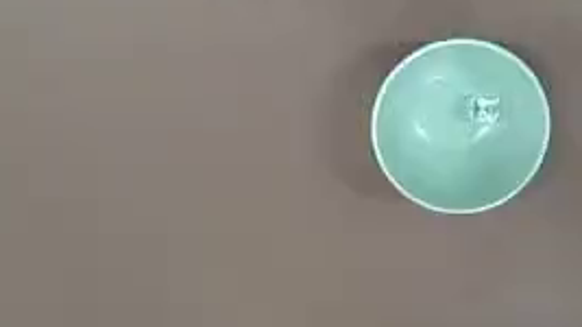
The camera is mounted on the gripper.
For a two-finger grasp, how wide is the small round pale green bowl at 461,116? Roughly is fine. Answer in a sentence. Answer: The span of the small round pale green bowl at 461,116 from edge to edge is 12 centimeters.
What's the z-distance of the small round pale green bowl at 461,116 from the camera? Roughly is fine. Answer in a sentence. Answer: The distance between the camera and the small round pale green bowl at 461,116 comes out to 61 centimeters.
